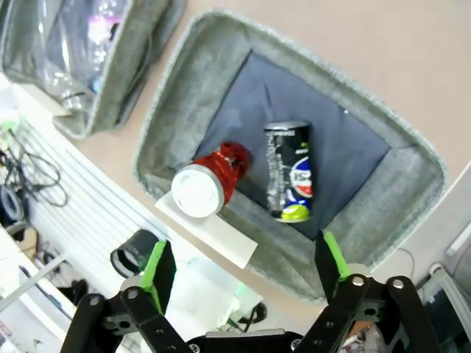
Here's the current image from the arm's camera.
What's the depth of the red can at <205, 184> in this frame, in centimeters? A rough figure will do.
Depth: 23 cm.
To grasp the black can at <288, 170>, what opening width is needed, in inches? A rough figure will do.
Roughly 2 in.
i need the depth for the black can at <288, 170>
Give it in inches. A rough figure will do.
The black can at <288, 170> sits about 11 in away.
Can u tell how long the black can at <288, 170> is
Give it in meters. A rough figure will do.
I'd say 0.11 m.
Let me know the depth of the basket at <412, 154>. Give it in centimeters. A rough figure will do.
Roughly 26 cm from the viewpoint.
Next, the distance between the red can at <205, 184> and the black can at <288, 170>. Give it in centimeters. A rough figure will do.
It's about 10 cm.
